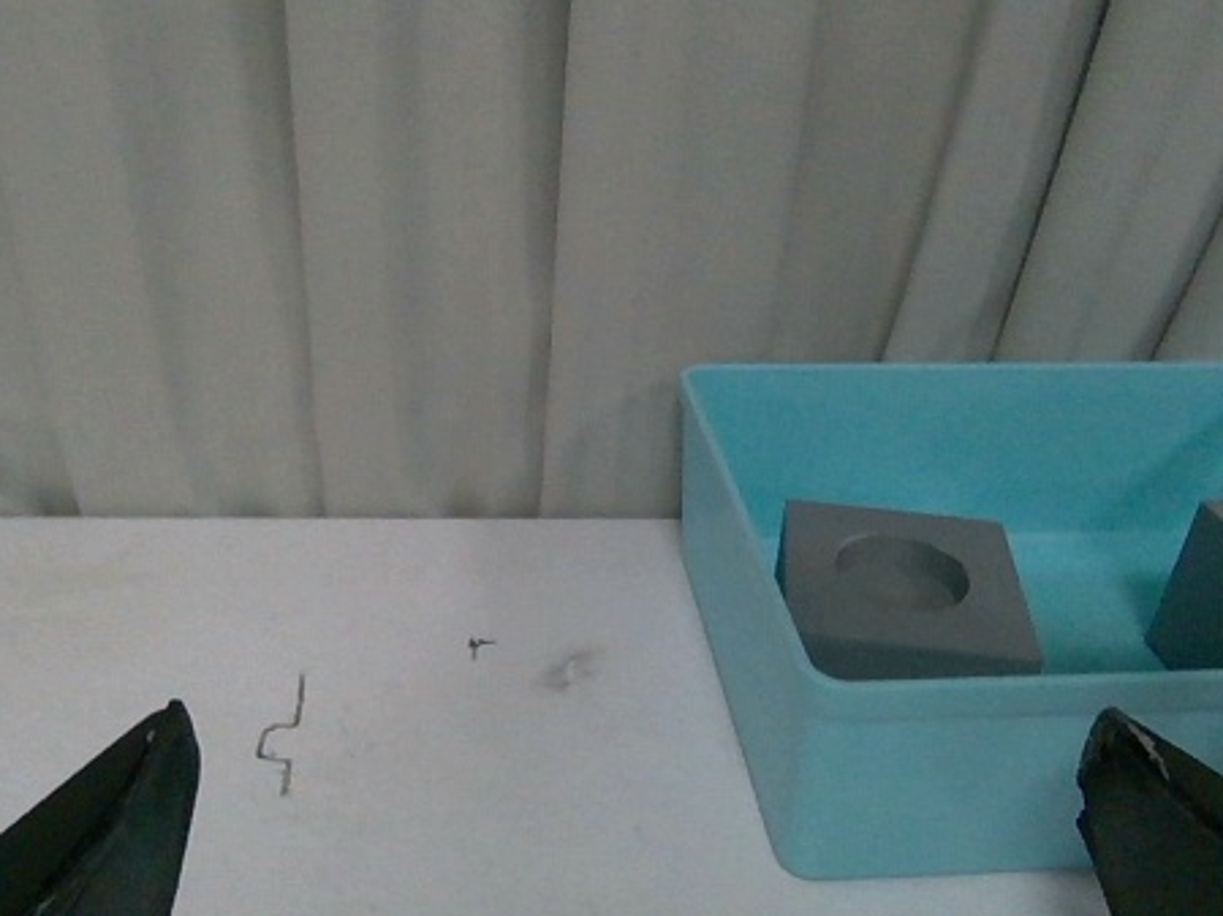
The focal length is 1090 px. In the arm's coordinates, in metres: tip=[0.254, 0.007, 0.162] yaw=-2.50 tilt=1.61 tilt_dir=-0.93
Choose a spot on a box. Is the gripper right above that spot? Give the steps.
Box: at (928, 786)
Where the gripper would land: below the image
Offset right in the image ≈ 0.139 m
Offset up in the image ≈ 0.197 m
Image right, in the arm's axes = (cos(yaw), sin(yaw)) = (cos(-2.50), sin(-2.50)) = (-0.801, -0.598)
Image up, in the arm's axes = (-sin(yaw), cos(yaw)) = (0.598, -0.801)
Move = offset right × image right + offset up × image up = 0.139 × (-0.801, -0.598) + 0.197 × (0.598, -0.801) = (0.006, -0.241) m
New position = tip + move = (0.254, 0.007) + (0.006, -0.241) = (0.260, -0.234) m
Length of the move = √(0.006² + (-0.241)²) = 0.241 m
Lined up (within 0.02 m)? 0.241 ≥ 0.02, so no
